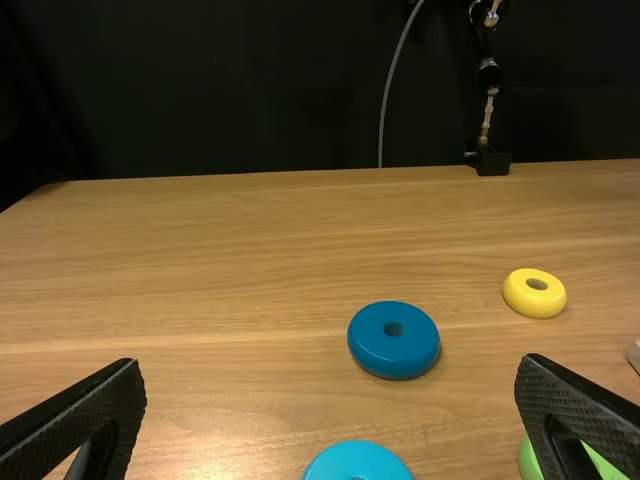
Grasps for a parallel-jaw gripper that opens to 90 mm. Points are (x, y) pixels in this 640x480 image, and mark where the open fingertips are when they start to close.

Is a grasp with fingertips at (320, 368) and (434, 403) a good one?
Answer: No

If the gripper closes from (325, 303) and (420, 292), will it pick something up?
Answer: No

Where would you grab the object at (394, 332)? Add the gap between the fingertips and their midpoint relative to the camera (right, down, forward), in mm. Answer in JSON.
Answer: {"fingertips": [[334, 337], [452, 353]], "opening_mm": 87, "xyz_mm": [51, 80, 290]}

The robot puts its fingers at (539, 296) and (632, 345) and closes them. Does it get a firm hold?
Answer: No

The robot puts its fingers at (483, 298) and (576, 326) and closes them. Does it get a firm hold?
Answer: No

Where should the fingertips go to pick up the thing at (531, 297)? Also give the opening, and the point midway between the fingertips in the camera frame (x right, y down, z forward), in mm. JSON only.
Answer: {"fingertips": [[489, 285], [578, 313]], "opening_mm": 70, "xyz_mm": [177, 52, 330]}

